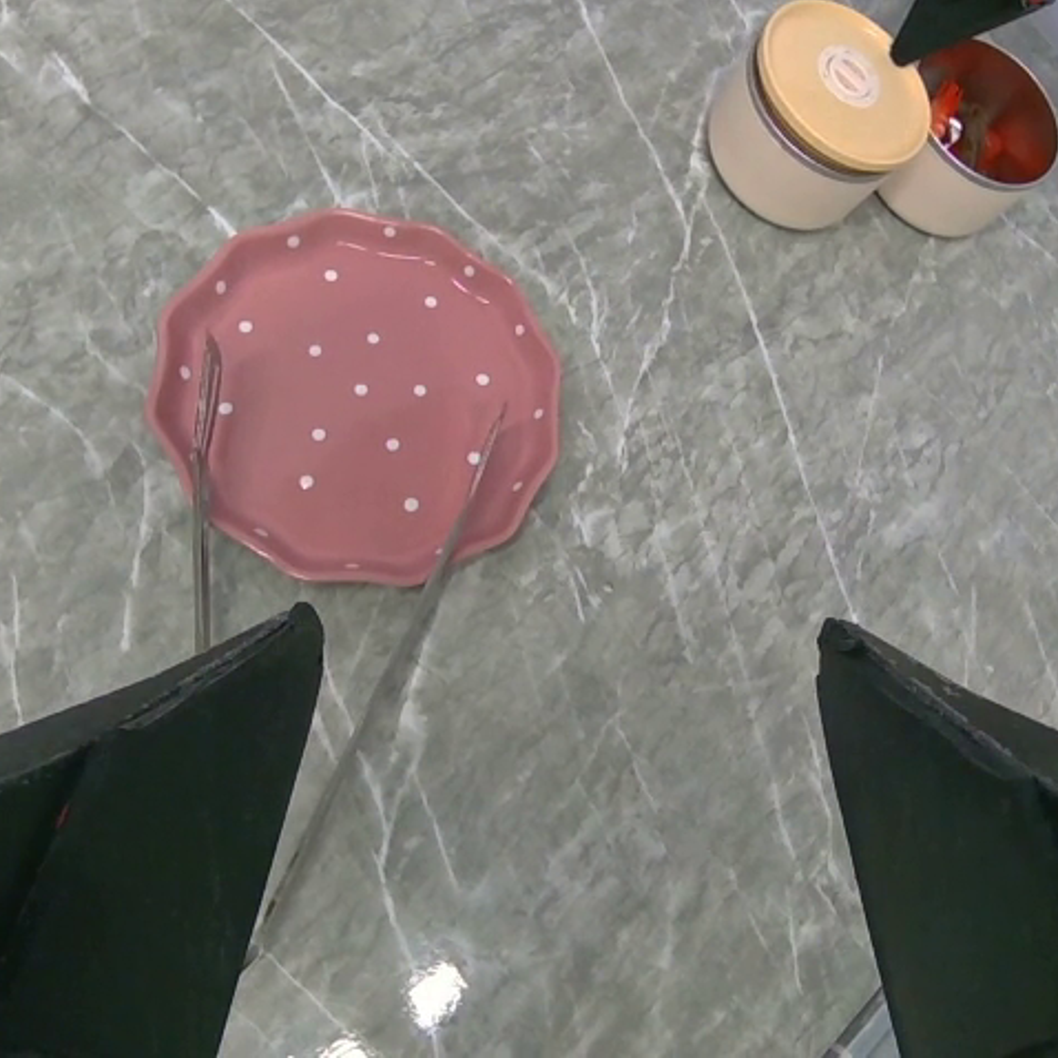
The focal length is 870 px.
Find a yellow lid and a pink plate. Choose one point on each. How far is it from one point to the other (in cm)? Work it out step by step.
Yellow lid: at (857, 107), depth ≈ 50.8 cm
Pink plate: at (375, 344), depth ≈ 44.4 cm
Gap in the image plane ≈ 30.9 cm
Depth gap = 50.8 − 44.4 = 6.4 cm
Distance = √(gap in the image plane² + depth gap²) = √(30.9² + 6.4²) = 31.6 cm
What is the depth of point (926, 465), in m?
0.546
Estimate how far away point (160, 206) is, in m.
0.437
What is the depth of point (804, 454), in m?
0.520
